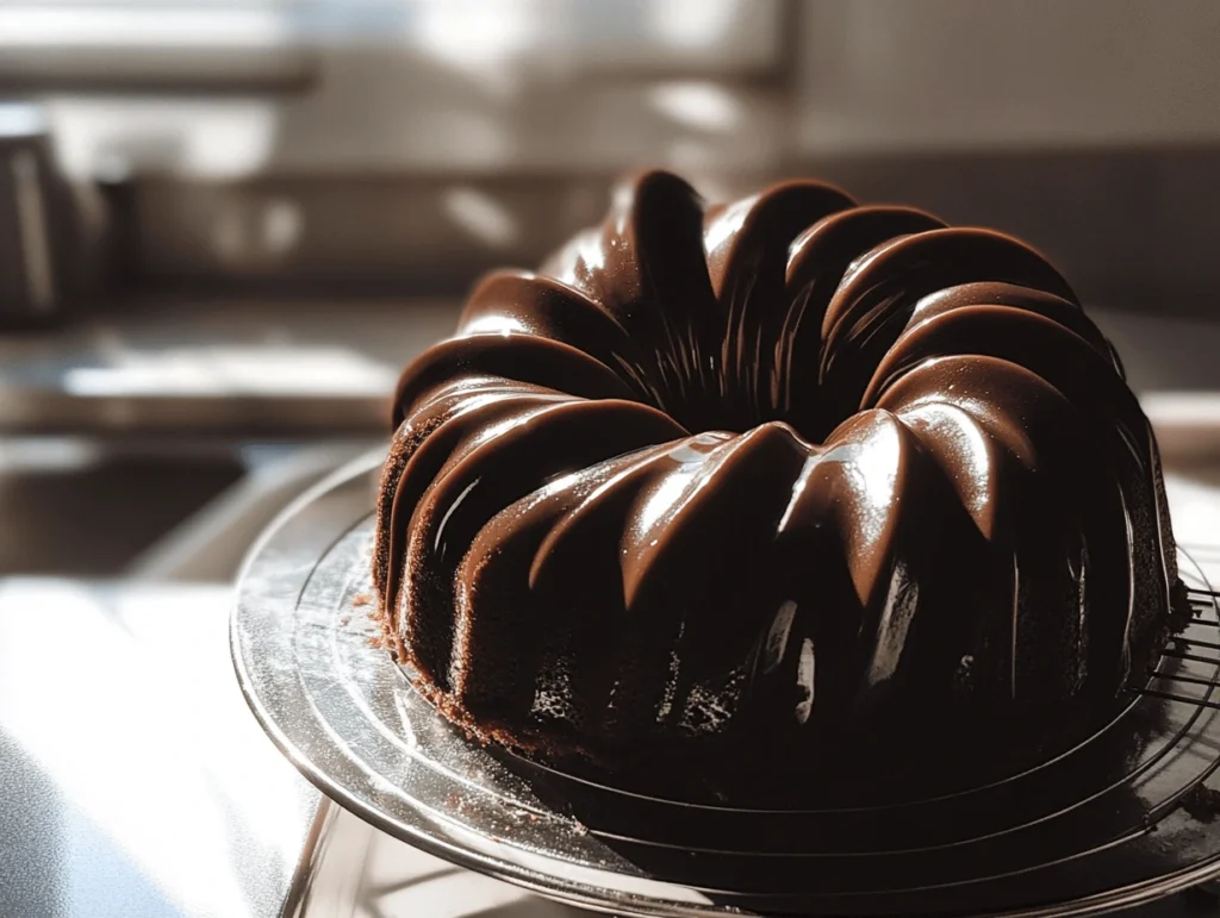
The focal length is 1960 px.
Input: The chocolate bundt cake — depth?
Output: 59.2cm
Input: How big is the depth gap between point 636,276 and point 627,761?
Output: 13.7cm
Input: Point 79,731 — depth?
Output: 72.5cm
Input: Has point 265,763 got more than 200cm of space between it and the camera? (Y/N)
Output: N
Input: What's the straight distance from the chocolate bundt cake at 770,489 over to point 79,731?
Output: 29.3cm
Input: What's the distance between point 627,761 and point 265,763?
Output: 17.2cm
